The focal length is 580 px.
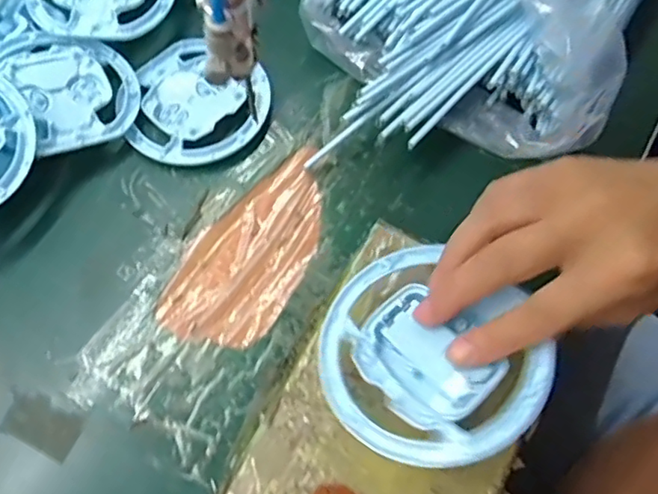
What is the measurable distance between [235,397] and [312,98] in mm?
215

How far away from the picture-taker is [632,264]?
23.8cm

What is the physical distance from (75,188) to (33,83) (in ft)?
0.243

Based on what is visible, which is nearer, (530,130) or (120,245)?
(120,245)

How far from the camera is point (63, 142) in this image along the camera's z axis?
1.175 feet

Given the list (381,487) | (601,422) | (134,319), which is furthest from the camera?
(601,422)

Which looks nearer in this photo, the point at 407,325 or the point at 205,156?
the point at 407,325

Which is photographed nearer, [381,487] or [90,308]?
[381,487]

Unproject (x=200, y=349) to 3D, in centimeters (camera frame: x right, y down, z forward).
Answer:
(-7.6, 6.0, 33.6)

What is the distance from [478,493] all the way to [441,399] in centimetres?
5.6

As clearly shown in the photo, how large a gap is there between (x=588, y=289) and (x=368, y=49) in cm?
23.3

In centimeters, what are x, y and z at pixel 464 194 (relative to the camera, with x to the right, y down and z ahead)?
(9.0, -3.5, 39.4)

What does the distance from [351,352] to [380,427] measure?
4.0 cm

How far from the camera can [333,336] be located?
0.295 metres

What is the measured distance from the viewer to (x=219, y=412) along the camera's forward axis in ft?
1.057

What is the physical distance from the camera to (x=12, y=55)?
1.227 ft

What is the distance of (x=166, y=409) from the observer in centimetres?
32.0

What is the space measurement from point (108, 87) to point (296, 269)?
183mm

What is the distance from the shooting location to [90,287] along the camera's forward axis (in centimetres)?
35.1

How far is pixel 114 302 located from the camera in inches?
13.55

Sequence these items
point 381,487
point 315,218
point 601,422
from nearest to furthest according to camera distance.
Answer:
point 381,487 < point 315,218 < point 601,422

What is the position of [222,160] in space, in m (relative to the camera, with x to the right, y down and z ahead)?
(-0.072, -0.058, 0.385)

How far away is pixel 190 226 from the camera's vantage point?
1.209ft
